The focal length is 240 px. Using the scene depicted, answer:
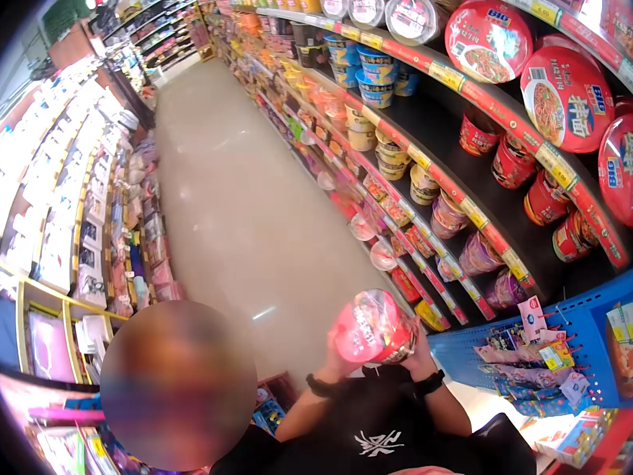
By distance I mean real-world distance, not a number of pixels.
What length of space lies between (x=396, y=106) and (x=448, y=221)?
464mm

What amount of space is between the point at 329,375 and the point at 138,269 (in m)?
1.636

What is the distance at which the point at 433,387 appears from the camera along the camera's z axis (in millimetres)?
394

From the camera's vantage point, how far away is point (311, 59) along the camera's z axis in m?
0.801

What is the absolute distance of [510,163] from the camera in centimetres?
43.5

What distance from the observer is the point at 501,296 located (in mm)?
519

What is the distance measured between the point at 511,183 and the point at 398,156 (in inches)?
15.50

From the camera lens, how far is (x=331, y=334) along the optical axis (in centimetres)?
42.0

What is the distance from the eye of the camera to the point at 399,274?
129.5cm

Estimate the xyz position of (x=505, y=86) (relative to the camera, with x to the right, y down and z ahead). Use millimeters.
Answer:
(331, -271, 268)

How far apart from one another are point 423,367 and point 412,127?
0.808 meters

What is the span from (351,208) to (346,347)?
3.603 ft

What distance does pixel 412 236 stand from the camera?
975mm

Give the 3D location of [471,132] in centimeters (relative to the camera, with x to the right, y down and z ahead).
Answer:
(41.2, -28.4, 50.8)

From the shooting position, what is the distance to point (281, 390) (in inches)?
43.90

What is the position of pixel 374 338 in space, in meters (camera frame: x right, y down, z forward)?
(0.090, 0.161, 0.355)

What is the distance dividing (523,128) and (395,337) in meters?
0.413

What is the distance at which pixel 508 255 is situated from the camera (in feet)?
1.476
